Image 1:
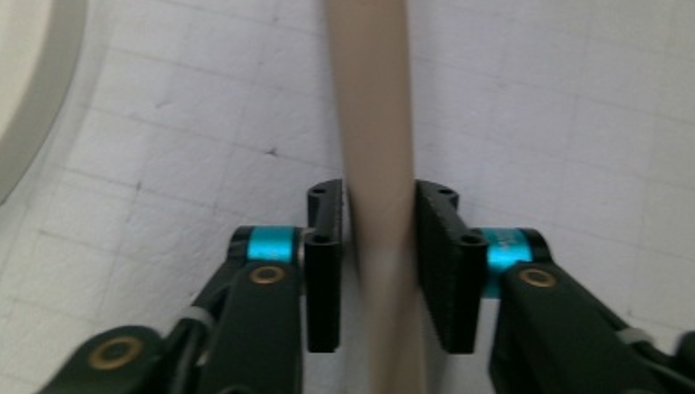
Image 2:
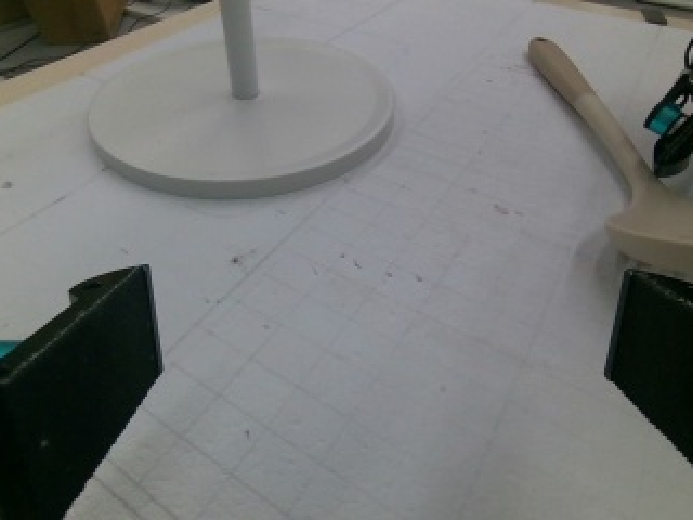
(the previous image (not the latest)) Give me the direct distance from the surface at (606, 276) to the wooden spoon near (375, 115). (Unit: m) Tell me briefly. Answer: They're about 0.079 m apart.
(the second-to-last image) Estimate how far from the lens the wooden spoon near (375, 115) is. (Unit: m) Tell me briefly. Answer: Its depth is about 0.086 m.
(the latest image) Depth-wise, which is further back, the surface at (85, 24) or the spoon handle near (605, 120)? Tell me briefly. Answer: Farther: the surface at (85, 24)
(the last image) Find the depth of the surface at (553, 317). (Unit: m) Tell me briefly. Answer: Its depth is about 0.208 m.
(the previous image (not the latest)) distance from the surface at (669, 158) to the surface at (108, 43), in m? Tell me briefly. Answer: Estimated: 0.171 m.
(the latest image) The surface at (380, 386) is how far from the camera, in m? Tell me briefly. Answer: I'd estimate 0.179 m.
